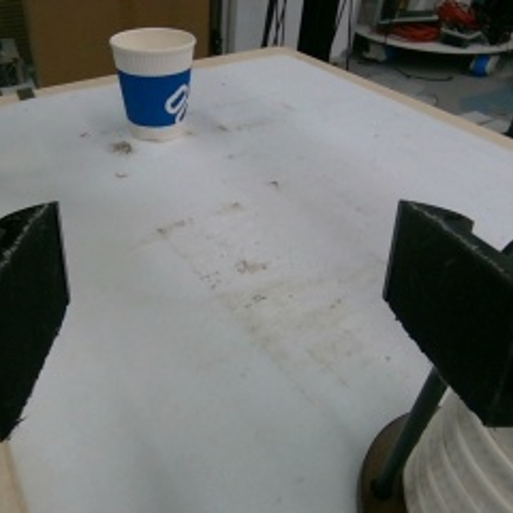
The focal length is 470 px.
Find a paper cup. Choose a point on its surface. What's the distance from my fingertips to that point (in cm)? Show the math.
Where the fingertips would meet: pixel (226, 282), depth ≈ 11.2 cm
Paper cup: pixel (150, 63), depth ≈ 41.7 cm
Ahead = object depth - fingertip depth = 41.7 - 11.2 = 30.5 cm
Right of the fingertips ≈ -4.4 cm
Down from the fingertips ≈ -17.9 cm
Total distance = sqrt(ahead^2 + right^2 + down^2) = sqrt(30.5^2 + (-4.4)^2 + (-17.9)^2) = 35.6 cm
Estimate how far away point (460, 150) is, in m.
0.459
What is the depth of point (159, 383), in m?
0.250
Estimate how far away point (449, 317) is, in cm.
8.7
